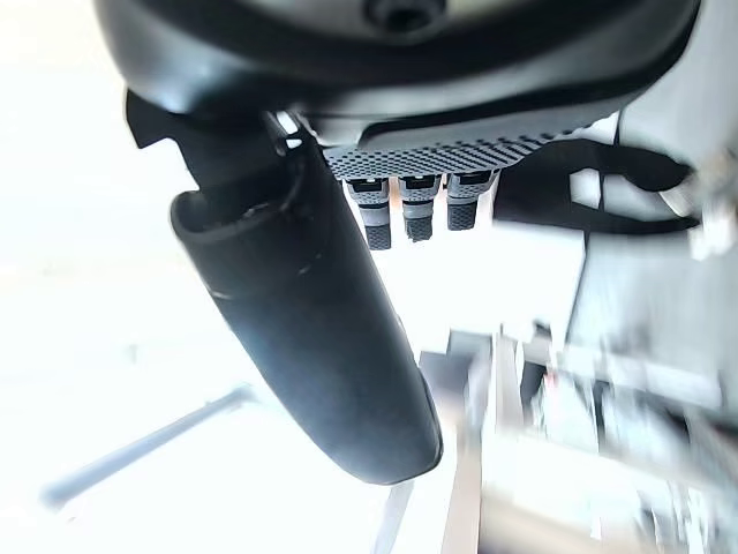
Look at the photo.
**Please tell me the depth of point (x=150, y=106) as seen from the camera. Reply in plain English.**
Somewhere near 5.3 centimeters.

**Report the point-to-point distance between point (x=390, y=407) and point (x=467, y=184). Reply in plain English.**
Roughly 9.6 centimeters in a straight line.

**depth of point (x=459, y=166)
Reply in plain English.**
It's 8.9 centimeters away.

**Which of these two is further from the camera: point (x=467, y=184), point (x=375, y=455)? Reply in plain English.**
Point (x=467, y=184), I'd say.

